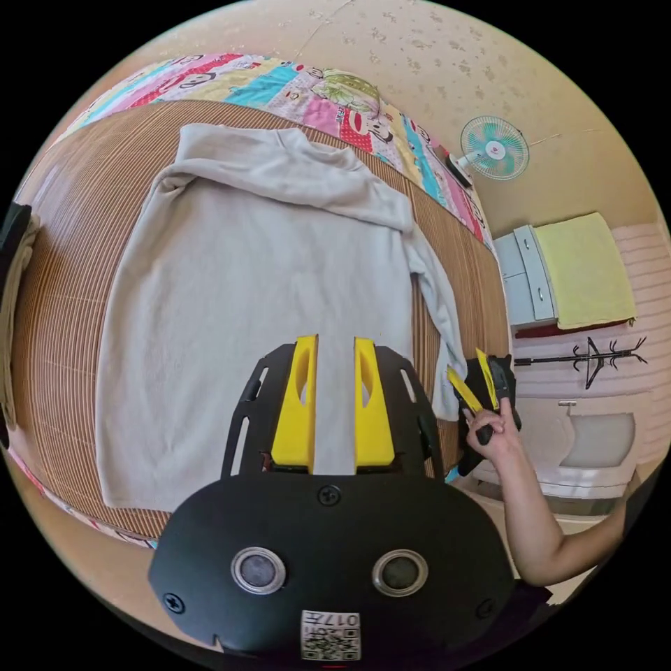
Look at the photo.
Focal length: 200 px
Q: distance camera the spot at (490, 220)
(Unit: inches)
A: 52.0 inches
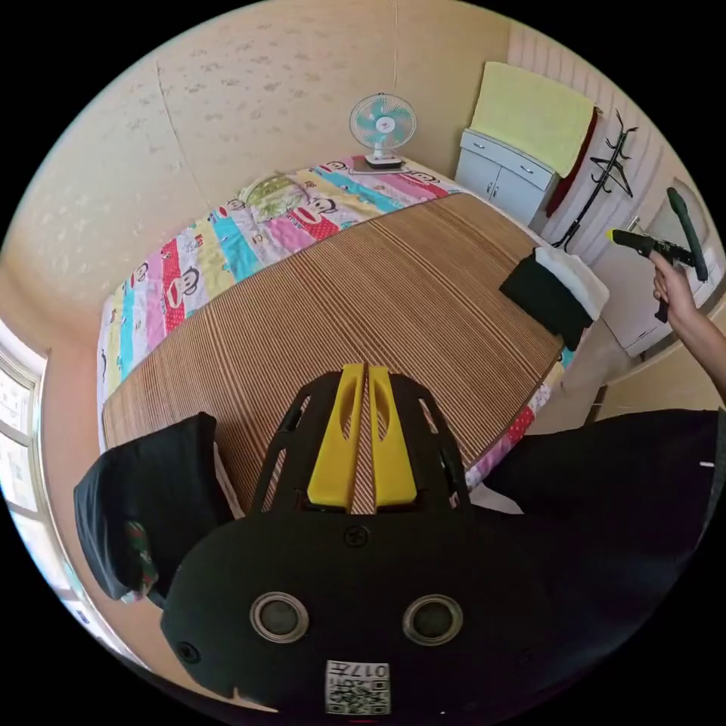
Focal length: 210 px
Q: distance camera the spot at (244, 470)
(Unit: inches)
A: 18.2 inches
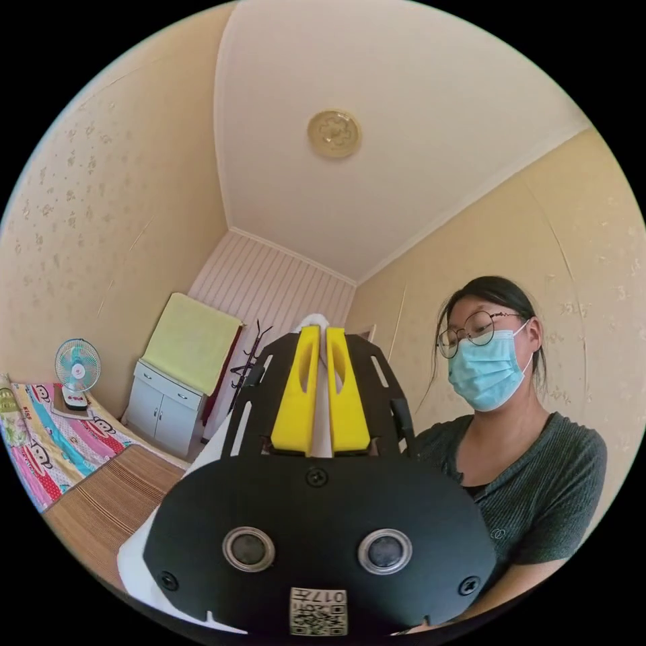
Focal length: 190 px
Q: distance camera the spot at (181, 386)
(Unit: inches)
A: 69.6 inches
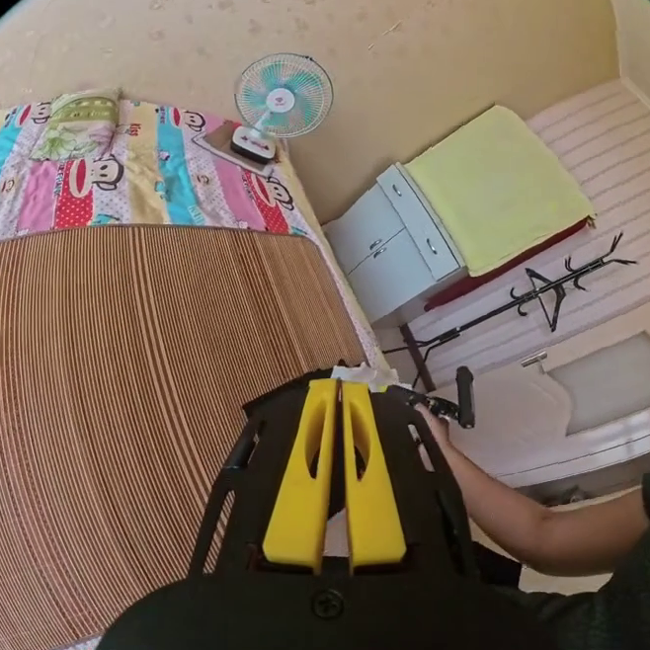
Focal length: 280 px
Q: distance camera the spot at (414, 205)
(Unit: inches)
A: 74.8 inches
